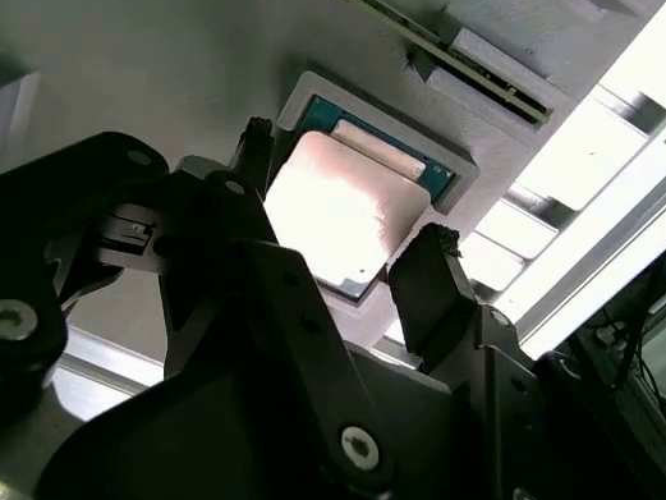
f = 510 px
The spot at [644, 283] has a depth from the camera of 107 cm.
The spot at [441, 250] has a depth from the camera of 14 cm.
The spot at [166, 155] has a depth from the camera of 16 cm.
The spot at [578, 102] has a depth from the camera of 15 cm.
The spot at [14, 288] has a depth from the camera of 6 cm.
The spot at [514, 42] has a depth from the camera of 14 cm.
